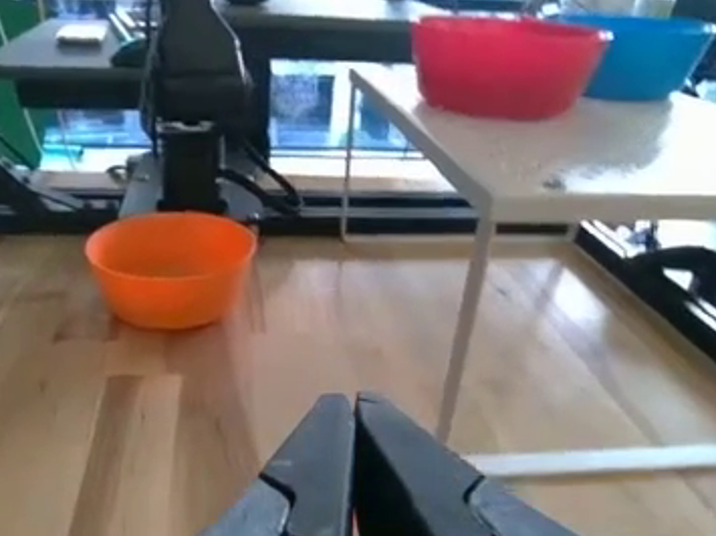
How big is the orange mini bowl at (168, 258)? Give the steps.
Real size ≈ 10.1 cm
Edges: (93, 271), (247, 271)
Size in the image = 247 - 93 = 154 px
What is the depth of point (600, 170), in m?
0.296
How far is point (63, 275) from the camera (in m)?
0.520
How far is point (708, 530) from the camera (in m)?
0.310
